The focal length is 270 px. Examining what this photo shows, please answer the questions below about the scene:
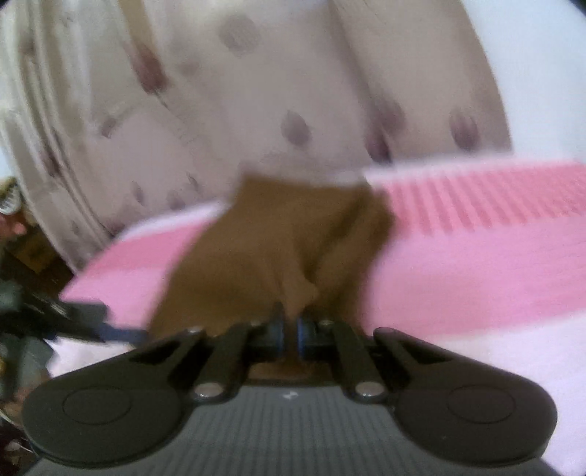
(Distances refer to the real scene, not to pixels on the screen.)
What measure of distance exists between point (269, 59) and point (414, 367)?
20.68 inches

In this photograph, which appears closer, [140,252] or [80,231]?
[140,252]

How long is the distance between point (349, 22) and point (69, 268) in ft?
4.367

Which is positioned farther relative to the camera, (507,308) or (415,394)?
(507,308)

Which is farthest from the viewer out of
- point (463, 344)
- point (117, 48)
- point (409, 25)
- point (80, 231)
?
point (80, 231)

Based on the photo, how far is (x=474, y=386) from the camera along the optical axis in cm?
5.0

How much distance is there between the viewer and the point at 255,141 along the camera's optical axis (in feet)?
1.755

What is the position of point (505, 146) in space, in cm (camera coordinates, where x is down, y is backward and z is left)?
(-18.8, -37.8, -41.8)

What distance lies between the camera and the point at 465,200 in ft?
0.996

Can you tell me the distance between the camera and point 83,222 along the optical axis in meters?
0.741

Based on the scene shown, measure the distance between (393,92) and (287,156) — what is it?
24.9 cm

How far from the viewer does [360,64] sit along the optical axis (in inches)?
14.56

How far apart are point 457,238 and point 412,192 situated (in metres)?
0.127

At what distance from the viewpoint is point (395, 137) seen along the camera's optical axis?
16.85 inches

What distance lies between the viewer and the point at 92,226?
0.745m

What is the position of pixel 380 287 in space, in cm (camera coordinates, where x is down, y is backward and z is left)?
(4.1, -24.5, -8.6)

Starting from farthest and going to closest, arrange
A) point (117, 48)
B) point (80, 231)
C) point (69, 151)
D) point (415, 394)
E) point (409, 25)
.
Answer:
point (80, 231) → point (69, 151) → point (117, 48) → point (409, 25) → point (415, 394)

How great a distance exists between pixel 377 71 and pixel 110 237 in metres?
0.903

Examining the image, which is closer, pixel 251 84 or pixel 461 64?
pixel 461 64

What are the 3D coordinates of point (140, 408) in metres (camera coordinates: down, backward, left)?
(0.037, -0.046, 0.034)

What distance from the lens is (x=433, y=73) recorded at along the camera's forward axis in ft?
1.141

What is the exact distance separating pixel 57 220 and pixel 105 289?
30.98 inches

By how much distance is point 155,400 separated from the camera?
0.050 metres
